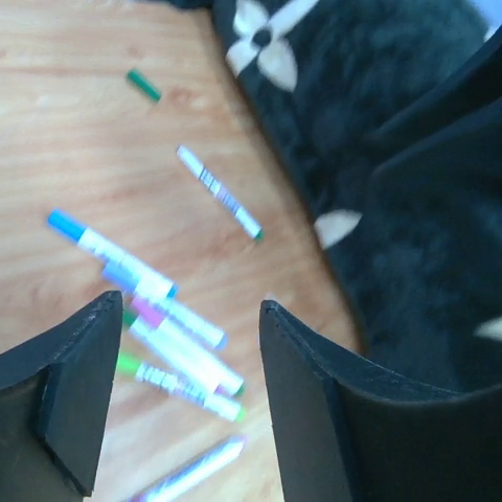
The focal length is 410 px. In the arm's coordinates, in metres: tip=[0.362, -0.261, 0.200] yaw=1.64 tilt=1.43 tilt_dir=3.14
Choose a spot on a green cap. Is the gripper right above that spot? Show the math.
Green cap: pixel (128, 363)
Where the gripper would land: (76, 395)
Error right in the image ≈ 0.033 m
Error up in the image ≈ 0.026 m
Image right, in the arm's axes = (cos(yaw), sin(yaw)) = (cos(1.64), sin(1.64)) = (-0.069, 0.998)
Image up, in the arm's axes = (-sin(yaw), cos(yaw)) = (-0.998, -0.069)
Move = error right · image right + error up · image up = 0.033 · (-0.069, 0.998) + 0.026 · (-0.998, -0.069) = (-0.028, 0.031) m
Target = tip + move = (0.362, -0.261) + (-0.028, 0.031) = (0.334, -0.230) m
Length of the move = √((-0.028)² + 0.031²) = 0.042 m
Lined up (within 0.02 m)? 0.042 ≥ 0.02, so no
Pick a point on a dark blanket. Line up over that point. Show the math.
Dark blanket: pixel (384, 99)
Where the gripper would land: (76, 395)
Error right in the image ≈ 0.216 m
Error up in the image ≈ 0.274 m
Image right, in the arm's axes = (cos(yaw), sin(yaw)) = (cos(1.64), sin(1.64)) = (-0.069, 0.998)
Image up, in the arm's axes = (-sin(yaw), cos(yaw)) = (-0.998, -0.069)
Move = error right · image right + error up · image up = 0.216 · (-0.069, 0.998) + 0.274 · (-0.998, -0.069) = (-0.288, 0.197) m
Target = tip + move = (0.362, -0.261) + (-0.288, 0.197) = (0.074, -0.064) m
Length of the move = √((-0.288)² + 0.197²) = 0.349 m
Lined up already (within 0.02 m)? 0.349 ≥ 0.02, so no
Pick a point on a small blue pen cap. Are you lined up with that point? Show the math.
Small blue pen cap: pixel (114, 272)
Where the gripper would land: (76, 395)
Error right in the image ≈ 0.013 m
Error up in the image ≈ 0.096 m
Image right, in the arm's axes = (cos(yaw), sin(yaw)) = (cos(1.64), sin(1.64)) = (-0.069, 0.998)
Image up, in the arm's axes = (-sin(yaw), cos(yaw)) = (-0.998, -0.069)
Move = error right · image right + error up · image up = 0.013 · (-0.069, 0.998) + 0.096 · (-0.998, -0.069) = (-0.097, 0.006) m
Target = tip + move = (0.362, -0.261) + (-0.097, 0.006) = (0.265, -0.255) m
Length of the move = √((-0.097)² + 0.006²) = 0.097 m
Lined up (within 0.02 m)? 0.097 ≥ 0.02, so no
